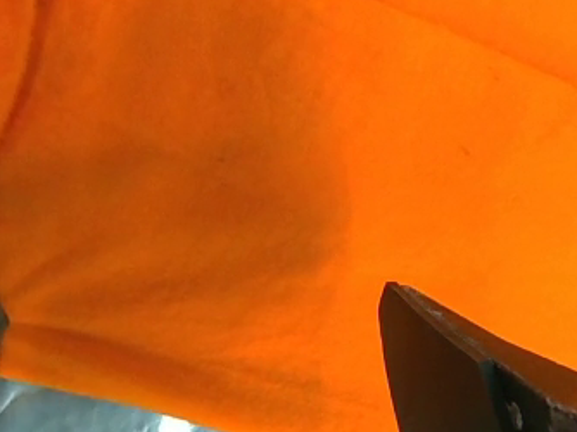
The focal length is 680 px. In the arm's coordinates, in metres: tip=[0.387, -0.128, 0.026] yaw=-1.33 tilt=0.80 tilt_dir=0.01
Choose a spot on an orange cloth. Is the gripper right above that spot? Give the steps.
Orange cloth: pixel (177, 73)
Where the gripper would land: (178, 299)
Offset right in the image ≈ 0.000 m
Offset up in the image ≈ 0.051 m
Image right, in the arm's axes = (cos(yaw), sin(yaw)) = (cos(-1.33), sin(-1.33)) = (0.238, -0.971)
Image up, in the arm's axes = (-sin(yaw), cos(yaw)) = (0.971, 0.238)
Move = offset right × image right + offset up × image up = 0.000 × (0.238, -0.971) + 0.051 × (0.971, 0.238) = (0.050, 0.012) m
Goal = tip + move = (0.387, -0.128) + (0.050, 0.012) = (0.437, -0.116) m
Distance to move = √(0.050² + 0.012²) = 0.051 m
Lined up (within 0.02 m)? 0.051 ≥ 0.02, so no
